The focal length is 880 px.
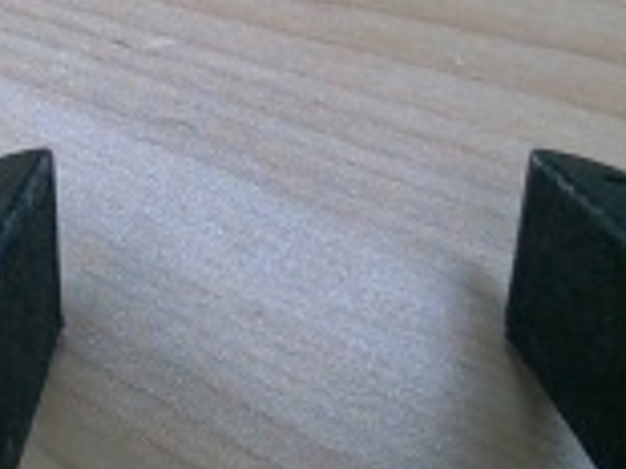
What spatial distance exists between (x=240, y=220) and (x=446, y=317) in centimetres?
2.8

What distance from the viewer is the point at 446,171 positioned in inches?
4.72

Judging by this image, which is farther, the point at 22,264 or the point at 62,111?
the point at 62,111

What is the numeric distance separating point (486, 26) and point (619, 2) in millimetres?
21

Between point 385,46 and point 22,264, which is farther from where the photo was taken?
point 385,46

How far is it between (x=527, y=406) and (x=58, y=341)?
0.183 ft

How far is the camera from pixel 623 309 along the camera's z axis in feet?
0.26

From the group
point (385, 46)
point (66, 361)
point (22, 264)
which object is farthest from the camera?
point (385, 46)

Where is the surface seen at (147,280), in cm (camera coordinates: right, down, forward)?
(-2.1, 0.6, 10.9)

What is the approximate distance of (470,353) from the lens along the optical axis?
109 mm

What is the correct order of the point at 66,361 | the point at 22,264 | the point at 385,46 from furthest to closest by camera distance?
the point at 385,46 → the point at 66,361 → the point at 22,264

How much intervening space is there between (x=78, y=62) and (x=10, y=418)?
0.06m

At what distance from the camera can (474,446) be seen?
10.4cm

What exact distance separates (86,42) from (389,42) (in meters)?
0.04

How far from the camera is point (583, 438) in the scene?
0.280ft

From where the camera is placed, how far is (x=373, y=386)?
0.11m

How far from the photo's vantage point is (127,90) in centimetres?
12.1

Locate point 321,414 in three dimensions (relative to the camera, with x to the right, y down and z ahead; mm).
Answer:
(1, 21, 104)

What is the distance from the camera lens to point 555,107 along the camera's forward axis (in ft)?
0.41

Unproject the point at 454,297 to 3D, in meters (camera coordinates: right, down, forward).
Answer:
(0.017, 0.008, 0.112)

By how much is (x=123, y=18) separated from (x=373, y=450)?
2.77 inches

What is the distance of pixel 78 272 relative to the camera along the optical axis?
0.11 metres
